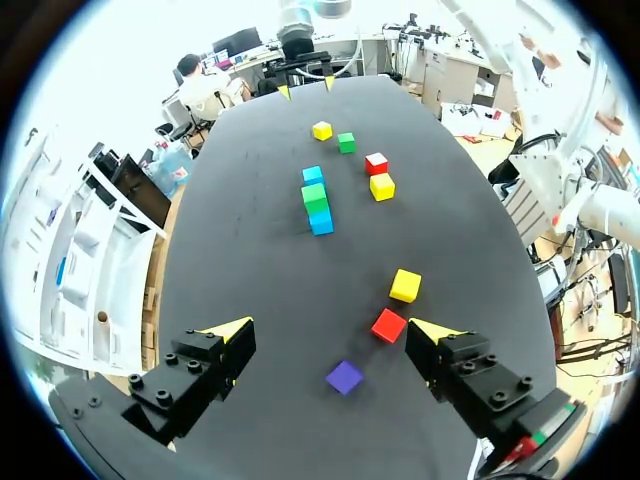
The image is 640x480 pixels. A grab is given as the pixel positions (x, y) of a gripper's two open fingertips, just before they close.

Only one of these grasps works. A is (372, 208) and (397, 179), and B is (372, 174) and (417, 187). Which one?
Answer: A

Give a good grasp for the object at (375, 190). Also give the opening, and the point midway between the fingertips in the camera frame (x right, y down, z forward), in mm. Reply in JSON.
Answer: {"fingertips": [[363, 193], [398, 187]], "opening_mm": 61, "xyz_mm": [86, -90, 334]}

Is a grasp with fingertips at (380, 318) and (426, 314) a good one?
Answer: No

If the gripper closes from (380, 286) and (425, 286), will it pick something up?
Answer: Yes

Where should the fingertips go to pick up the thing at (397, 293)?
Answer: [[384, 282], [421, 295]]

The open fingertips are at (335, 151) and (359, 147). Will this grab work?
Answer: Yes

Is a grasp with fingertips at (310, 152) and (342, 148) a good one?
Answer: No

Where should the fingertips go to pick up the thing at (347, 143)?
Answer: [[334, 148], [358, 144]]

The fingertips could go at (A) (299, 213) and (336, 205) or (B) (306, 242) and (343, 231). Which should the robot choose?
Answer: A

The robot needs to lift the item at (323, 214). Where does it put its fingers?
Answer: [[301, 215], [335, 206]]

